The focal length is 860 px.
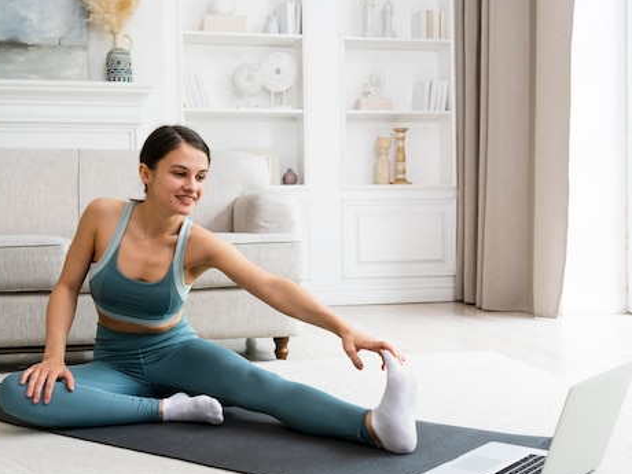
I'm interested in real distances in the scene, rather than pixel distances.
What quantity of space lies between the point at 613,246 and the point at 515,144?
0.69 m

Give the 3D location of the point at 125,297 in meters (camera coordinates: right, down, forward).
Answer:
(-0.43, 0.14, 1.92)

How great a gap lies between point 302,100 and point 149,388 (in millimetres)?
3086

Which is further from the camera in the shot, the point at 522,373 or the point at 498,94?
the point at 498,94

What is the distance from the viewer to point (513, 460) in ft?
4.97

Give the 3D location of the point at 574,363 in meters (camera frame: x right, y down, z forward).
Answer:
(0.84, 0.41, 2.78)

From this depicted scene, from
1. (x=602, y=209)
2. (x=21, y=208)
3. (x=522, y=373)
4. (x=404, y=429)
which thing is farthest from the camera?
(x=602, y=209)

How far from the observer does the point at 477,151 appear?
4701 mm

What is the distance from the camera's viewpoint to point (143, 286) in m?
1.91

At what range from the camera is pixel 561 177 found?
3993mm

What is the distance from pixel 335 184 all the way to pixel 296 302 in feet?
10.3

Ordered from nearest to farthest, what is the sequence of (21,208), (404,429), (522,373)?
(404,429) → (522,373) → (21,208)

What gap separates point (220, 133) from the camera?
4.90m

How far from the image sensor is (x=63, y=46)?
4511 mm

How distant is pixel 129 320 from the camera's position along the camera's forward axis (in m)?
1.96

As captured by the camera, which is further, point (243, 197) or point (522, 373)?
point (243, 197)

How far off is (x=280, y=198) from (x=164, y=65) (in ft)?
6.11

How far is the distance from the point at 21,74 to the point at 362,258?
6.85ft

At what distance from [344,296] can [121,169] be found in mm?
1782

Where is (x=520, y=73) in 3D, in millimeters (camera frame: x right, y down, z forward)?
(1018, -816, 4307)

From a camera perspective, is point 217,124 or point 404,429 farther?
point 217,124

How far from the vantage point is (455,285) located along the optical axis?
4954 mm

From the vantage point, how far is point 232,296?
2833 mm
